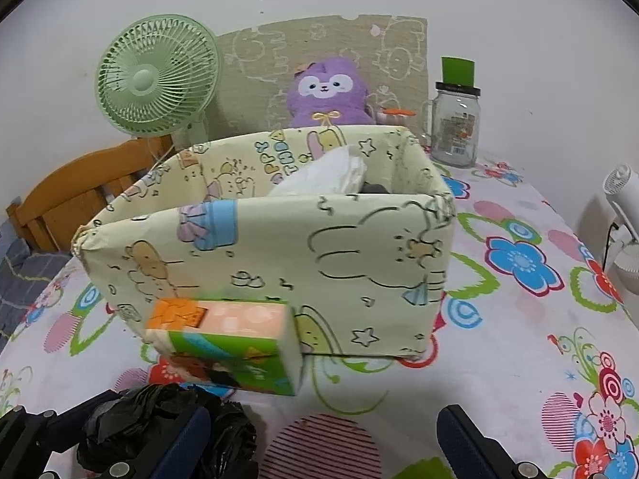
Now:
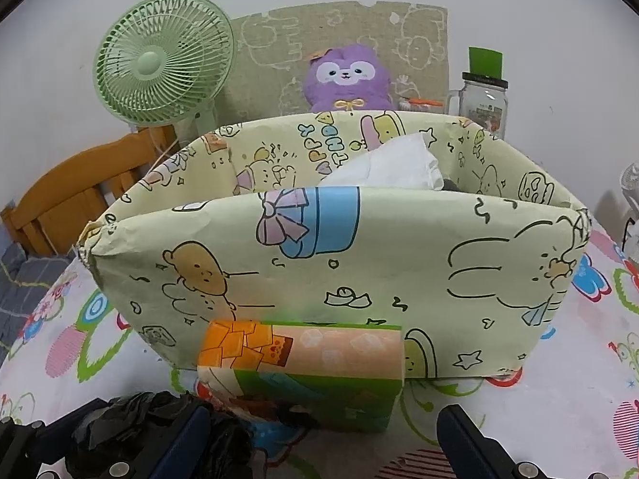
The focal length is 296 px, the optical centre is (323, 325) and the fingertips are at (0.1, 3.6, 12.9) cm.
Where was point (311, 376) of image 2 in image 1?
[214, 335]
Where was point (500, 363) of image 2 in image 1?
[399, 342]
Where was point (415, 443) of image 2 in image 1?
[318, 408]
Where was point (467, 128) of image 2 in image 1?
[402, 136]
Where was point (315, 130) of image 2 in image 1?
[269, 146]
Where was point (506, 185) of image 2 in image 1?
[410, 183]
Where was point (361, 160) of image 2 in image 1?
[302, 171]
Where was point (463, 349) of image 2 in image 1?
[354, 325]
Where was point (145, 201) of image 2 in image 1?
[124, 210]
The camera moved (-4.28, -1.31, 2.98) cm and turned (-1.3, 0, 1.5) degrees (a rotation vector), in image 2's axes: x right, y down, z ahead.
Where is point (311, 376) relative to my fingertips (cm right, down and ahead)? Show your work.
Same point in image 1: (214, 335)
Lens distortion: small
Without the rotation = (214, 335) rotated by (1.3, 0, -1.5) degrees = (214, 331)
Disparity in x = 214 - 311 = -97 px
Pixels from centre = 214 - 323 = -109 px
Depth = (focal length * move right - pixels from centre * move ahead) / disparity = (296 * (-4.28) - (-109) * 2.98) / (-97) = (-1266.88 - (-324.82)) / (-97) = -942.06 / (-97) = 9.7 cm
Right of the camera = (x - centre x) * depth / focal length = (311 - 323) * 9.7 / 296 = -0.4 cm
Down from the camera = (y - centre y) * depth / focal length = (376 - 325) * 9.7 / 296 = 1.7 cm
From the fingertips = (right, down, depth) - fingertips = (-0.4, 1.7, 9.7) - (0.1, 3.6, 12.9) = (-0.5, -1.9, -3.2) cm
Between the fingers? no
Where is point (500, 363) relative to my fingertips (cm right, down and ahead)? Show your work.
Same point in image 1: (399, 342)
Lens distortion: too large to triangulate
Depth by eye: about 11.9 cm
Right of the camera: about 8.2 cm
Down from the camera: about 1.8 cm
From the fingertips = (right, down, depth) - fingertips = (8.2, 1.8, 11.9) - (0.1, 3.6, 12.9) = (8.1, -1.8, -1.0) cm
Between the fingers? no
